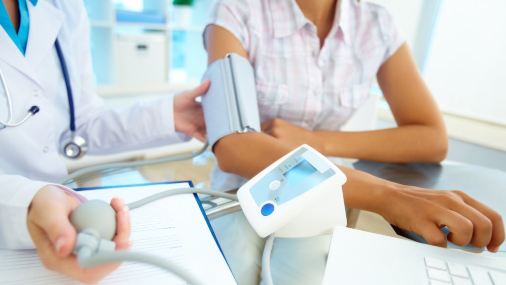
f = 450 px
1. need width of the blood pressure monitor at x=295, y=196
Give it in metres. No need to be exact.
0.12 m
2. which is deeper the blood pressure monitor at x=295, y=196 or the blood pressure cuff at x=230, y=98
the blood pressure cuff
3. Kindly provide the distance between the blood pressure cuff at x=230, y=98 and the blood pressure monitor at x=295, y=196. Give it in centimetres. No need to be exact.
23 cm
